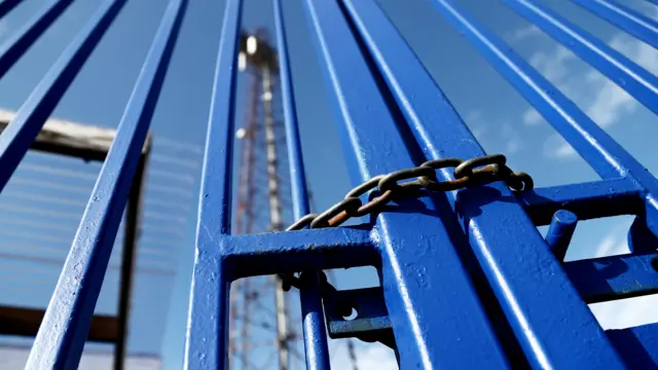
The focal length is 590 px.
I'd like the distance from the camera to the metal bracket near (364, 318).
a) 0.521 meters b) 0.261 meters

a

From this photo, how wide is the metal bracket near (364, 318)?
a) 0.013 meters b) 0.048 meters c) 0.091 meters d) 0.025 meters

b

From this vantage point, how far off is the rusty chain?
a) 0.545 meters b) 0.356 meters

a

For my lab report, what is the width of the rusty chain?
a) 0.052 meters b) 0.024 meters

b

